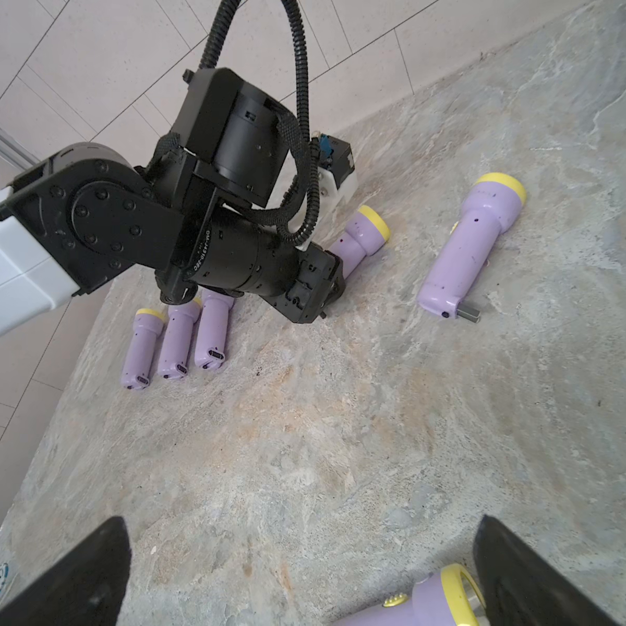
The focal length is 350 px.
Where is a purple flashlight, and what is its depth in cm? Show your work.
Location: (497, 196)
Edge pixels: (443, 317), (502, 174)
Size in the image = sqrt((502 - 443)^2 + (317 - 174)^2) = 155 px
True size: about 12.5 cm
Depth = focal length * true size / size in the image = 350 * 12.5 / 155 = 28.2 cm
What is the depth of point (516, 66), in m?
0.406
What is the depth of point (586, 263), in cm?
27.3
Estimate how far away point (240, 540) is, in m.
0.334
